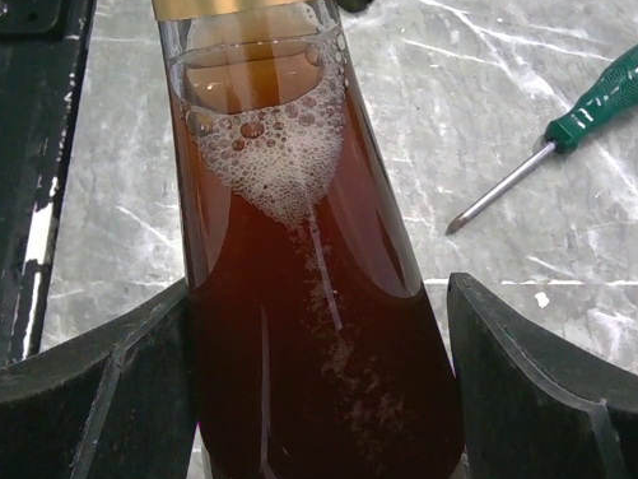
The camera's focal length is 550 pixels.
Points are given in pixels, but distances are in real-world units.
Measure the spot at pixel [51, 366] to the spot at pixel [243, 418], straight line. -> ~4.1 centimetres
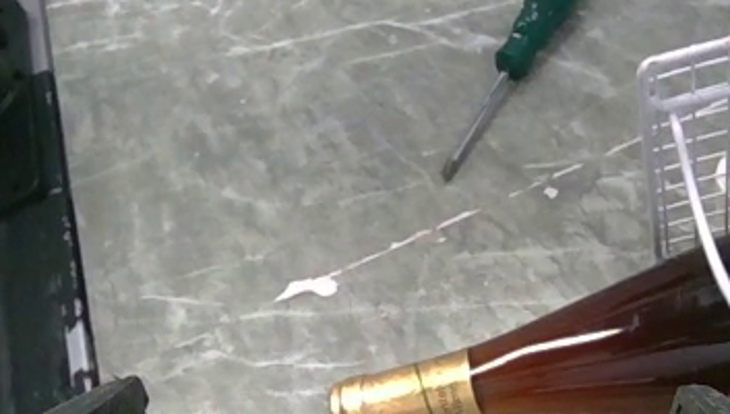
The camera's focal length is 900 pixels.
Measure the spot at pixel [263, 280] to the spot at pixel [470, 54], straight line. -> ~18.0 centimetres
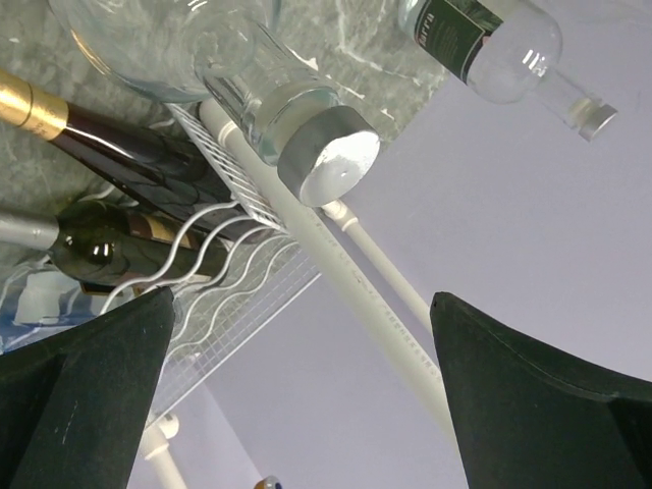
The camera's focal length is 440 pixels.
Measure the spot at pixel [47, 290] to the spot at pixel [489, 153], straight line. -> ~59.5 centimetres
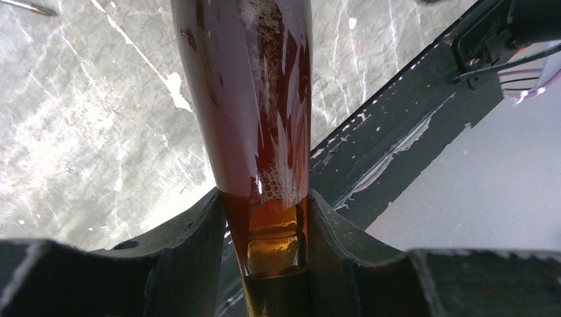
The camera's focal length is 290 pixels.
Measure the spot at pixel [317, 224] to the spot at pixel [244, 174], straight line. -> ~3.4 centimetres
